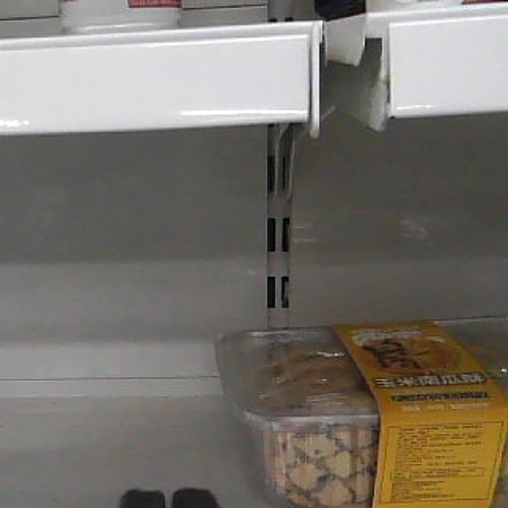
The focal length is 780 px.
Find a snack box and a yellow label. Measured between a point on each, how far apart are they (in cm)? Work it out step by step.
Snack box: at (301, 393), depth ≈ 48.7 cm
Yellow label: at (444, 409), depth ≈ 44.8 cm
Difference in the image plane ≈ 7.5 cm
Depth difference = 48.7 - 44.8 = 3.9 cm
Total distance = √(difference in the image plane² + depth difference²) = √(7.5² + 3.9²) = 8.5 cm
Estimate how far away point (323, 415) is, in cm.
45.8
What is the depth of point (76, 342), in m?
0.69
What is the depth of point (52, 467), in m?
0.59
